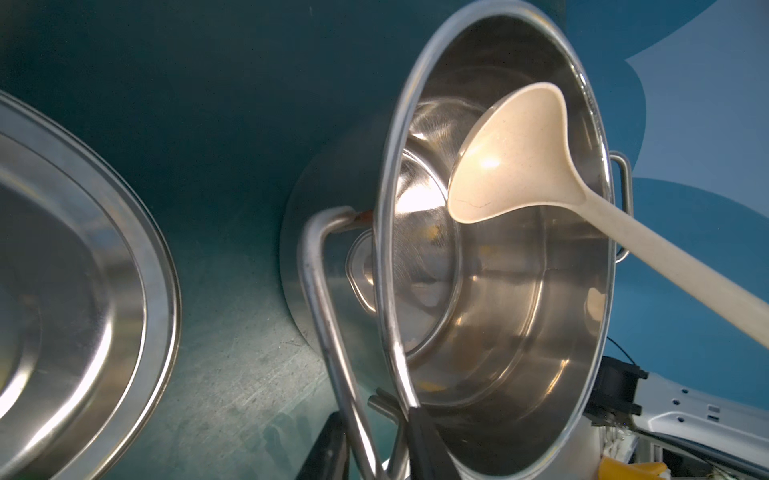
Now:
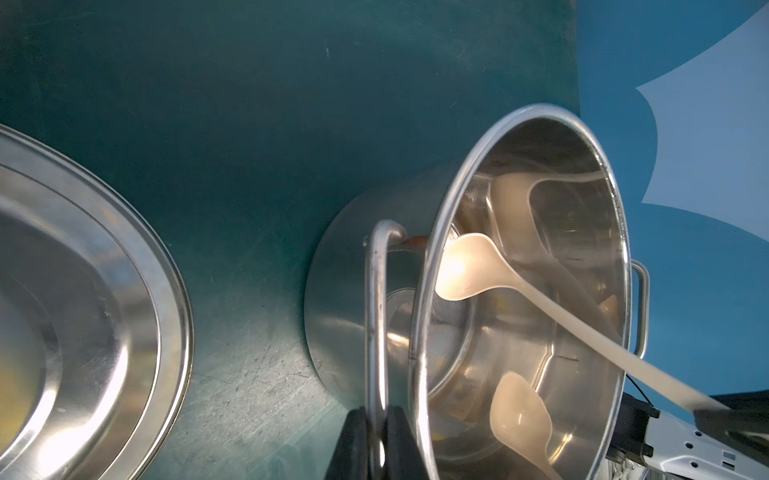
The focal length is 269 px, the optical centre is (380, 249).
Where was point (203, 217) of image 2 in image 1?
[185, 180]
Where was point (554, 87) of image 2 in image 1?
hidden
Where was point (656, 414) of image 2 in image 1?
[645, 375]
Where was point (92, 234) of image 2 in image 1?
[68, 191]
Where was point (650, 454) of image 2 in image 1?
[639, 412]
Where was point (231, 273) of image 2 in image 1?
[218, 238]
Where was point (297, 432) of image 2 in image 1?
[292, 401]
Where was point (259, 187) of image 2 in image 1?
[244, 151]
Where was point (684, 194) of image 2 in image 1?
[672, 164]
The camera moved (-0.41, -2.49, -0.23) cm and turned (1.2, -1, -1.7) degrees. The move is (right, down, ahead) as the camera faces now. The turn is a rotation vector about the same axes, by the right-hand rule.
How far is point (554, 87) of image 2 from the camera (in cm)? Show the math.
In image 1: hidden, so can't triangulate
Depth by eye: about 48.8 cm
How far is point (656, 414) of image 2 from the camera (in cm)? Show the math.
In image 1: (645, 375)
Lens distortion: small, but non-square pixels can throw off triangulation
Depth by eye: about 35.1 cm
